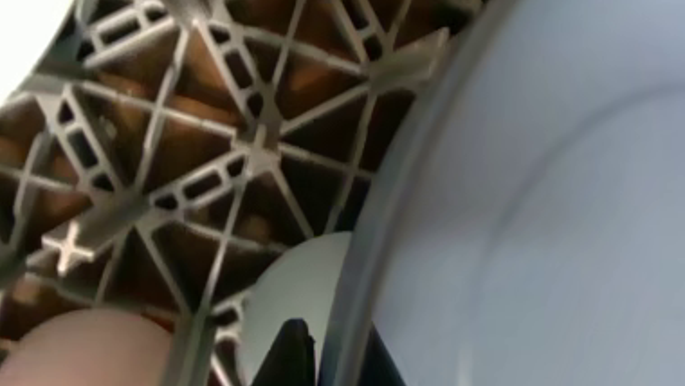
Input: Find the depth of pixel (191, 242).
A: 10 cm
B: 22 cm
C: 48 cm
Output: B
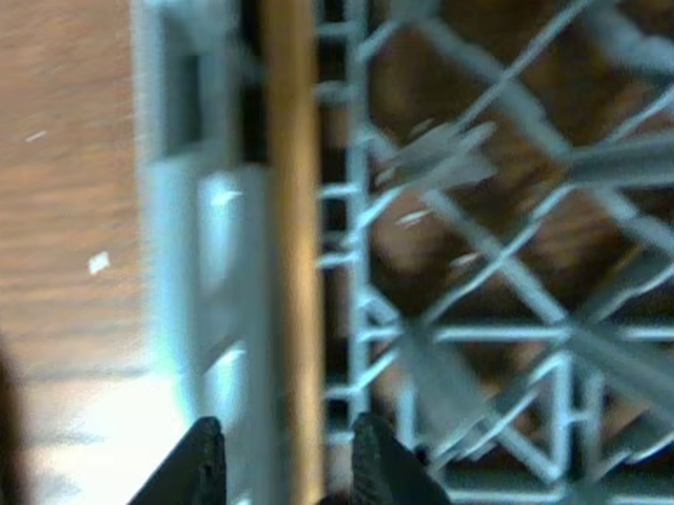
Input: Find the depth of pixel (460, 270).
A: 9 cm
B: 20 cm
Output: B
